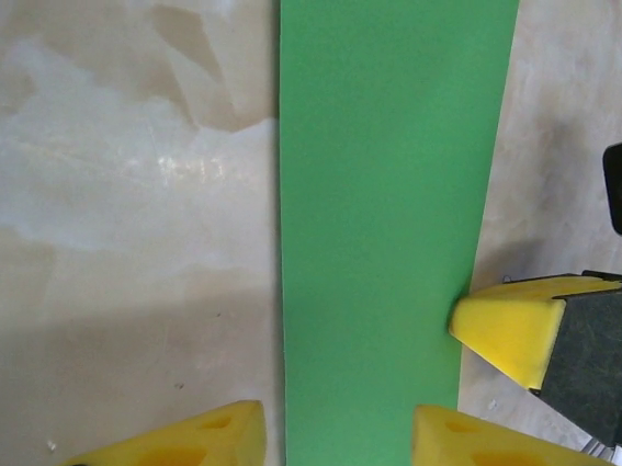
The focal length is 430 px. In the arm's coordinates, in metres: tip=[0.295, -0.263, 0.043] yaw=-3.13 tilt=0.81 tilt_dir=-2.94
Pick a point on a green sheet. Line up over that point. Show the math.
Green sheet: at (392, 84)
Going straight down, the gripper lands at: (261, 375)
Gap right in the picture ≈ 0.046 m
Gap up in the picture ≈ 0.072 m
Picture right, in the arm's axes = (cos(yaw), sin(yaw)) = (cos(-3.13), sin(-3.13)) = (-1.000, -0.012)
Picture up, in the arm's axes = (-sin(yaw), cos(yaw)) = (0.012, -1.000)
Move = gap right × picture right + gap up × picture up = 0.046 × (-1.000, -0.012) + 0.072 × (0.012, -1.000) = (-0.045, -0.073) m
Target = tip + move = (0.295, -0.263) + (-0.045, -0.073) = (0.250, -0.336) m
Distance to move = √((-0.045)² + (-0.073)²) = 0.086 m
Already lined up (within 0.02 m)? 0.086 ≥ 0.02, so no
